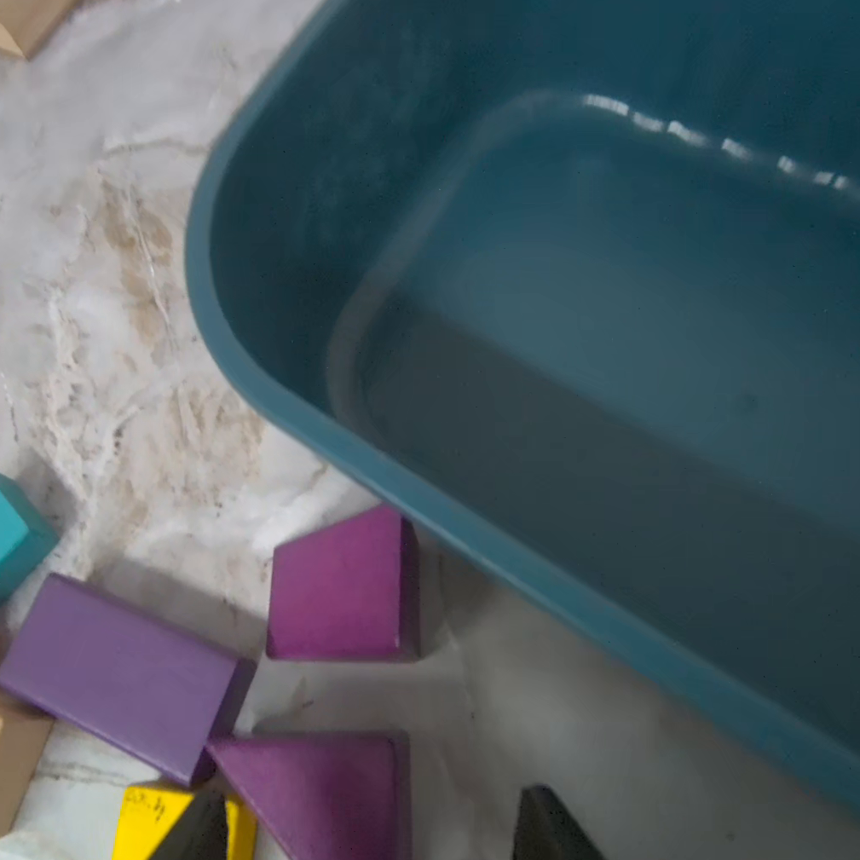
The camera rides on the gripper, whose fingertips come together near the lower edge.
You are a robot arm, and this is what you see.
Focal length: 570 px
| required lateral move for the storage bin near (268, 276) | left |
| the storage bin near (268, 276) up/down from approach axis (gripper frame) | 69 mm up |
